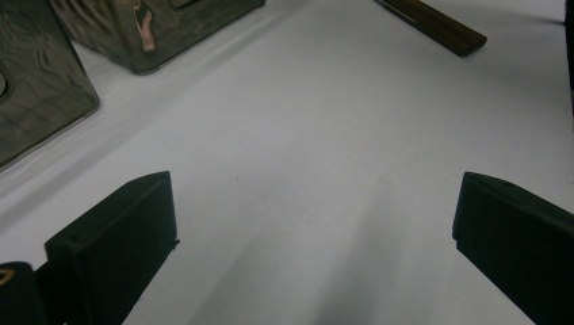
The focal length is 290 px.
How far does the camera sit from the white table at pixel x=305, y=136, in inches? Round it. Depth: 7in.
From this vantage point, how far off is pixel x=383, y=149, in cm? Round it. Depth: 18cm.
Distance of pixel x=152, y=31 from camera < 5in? No
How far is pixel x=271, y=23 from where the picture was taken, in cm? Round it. 26cm or so.
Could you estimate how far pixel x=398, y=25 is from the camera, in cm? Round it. Maybe 28cm.
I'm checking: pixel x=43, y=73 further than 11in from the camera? No
